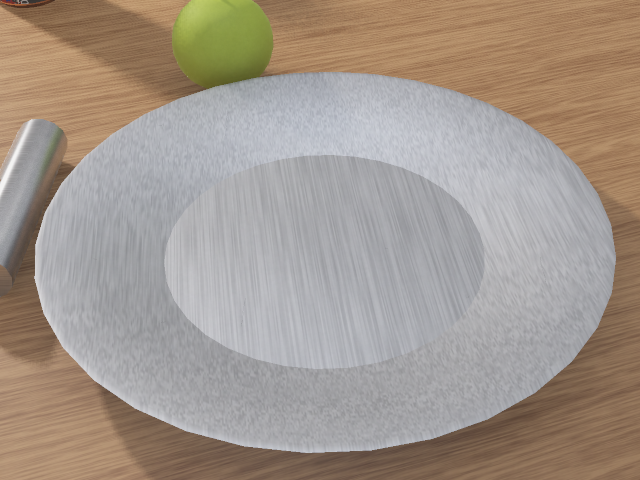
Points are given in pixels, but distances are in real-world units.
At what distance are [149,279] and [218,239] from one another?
4.2cm

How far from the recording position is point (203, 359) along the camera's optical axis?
0.391 m

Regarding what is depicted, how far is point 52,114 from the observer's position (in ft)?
1.802

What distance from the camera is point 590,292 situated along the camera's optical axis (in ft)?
1.313

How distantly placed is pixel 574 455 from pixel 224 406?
0.138 m

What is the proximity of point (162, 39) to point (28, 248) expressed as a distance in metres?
0.213

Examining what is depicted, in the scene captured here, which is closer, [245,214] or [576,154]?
[245,214]

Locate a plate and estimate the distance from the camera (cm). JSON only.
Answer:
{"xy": [325, 262], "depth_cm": 44.2}

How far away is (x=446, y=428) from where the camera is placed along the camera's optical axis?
1.129 ft

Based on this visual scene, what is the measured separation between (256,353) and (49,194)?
16.5 centimetres

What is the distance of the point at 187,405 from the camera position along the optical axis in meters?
0.359

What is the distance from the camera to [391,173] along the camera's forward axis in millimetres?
494

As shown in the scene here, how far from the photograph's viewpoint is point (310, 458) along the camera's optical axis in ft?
1.188

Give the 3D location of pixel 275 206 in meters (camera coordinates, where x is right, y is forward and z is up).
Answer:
(-0.023, 0.474, 0.017)

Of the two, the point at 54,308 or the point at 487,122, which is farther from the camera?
the point at 487,122

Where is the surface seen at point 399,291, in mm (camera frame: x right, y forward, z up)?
(36, 426, -24)

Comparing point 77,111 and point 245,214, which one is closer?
point 245,214

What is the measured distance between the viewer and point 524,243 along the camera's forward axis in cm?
44.2
